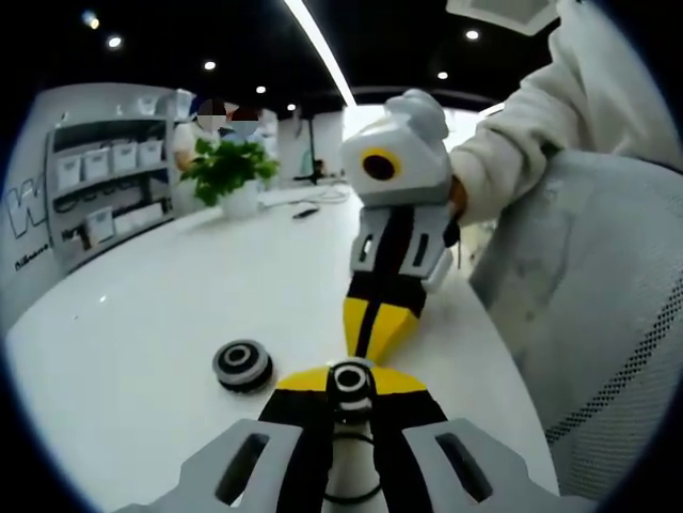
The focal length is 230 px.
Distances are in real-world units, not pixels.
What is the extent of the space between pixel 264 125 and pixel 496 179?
4.873 metres

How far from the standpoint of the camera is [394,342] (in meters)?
0.139

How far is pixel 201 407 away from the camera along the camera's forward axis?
107 mm

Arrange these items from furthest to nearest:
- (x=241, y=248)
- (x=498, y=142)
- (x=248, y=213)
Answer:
1. (x=248, y=213)
2. (x=241, y=248)
3. (x=498, y=142)

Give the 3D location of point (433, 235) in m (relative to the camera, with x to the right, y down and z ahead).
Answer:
(0.060, -0.018, 0.149)

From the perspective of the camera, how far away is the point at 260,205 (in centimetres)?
88.9

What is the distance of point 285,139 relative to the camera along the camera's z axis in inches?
179.42

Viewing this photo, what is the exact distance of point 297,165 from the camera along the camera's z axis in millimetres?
4709

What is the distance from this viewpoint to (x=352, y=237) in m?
0.435

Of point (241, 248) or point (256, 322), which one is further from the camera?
point (241, 248)

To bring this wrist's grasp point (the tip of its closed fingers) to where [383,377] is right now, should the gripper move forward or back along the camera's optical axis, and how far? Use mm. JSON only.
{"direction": "back", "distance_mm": 19}

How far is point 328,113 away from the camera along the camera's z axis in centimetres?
455.8

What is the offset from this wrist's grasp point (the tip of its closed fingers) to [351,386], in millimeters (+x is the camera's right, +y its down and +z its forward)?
(-1, 13, 2)

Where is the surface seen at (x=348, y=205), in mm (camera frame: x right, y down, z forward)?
(3, -201, 794)

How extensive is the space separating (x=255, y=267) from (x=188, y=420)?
24.9cm

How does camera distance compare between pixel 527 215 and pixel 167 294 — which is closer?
pixel 527 215

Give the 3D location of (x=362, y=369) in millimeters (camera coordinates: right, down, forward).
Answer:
(9, 64, 125)

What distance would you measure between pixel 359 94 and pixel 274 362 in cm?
565.6

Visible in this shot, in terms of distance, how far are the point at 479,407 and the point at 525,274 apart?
0.168 meters

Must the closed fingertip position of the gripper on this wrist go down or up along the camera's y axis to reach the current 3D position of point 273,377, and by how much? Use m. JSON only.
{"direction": "down", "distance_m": 0.024}

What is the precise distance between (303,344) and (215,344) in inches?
3.27

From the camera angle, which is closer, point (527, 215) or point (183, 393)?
point (183, 393)

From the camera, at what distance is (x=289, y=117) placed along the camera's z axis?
14.384 ft

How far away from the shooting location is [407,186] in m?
0.140

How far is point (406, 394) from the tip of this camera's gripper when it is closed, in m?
0.044

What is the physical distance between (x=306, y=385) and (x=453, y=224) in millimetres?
142

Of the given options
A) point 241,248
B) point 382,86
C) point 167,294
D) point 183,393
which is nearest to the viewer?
point 183,393
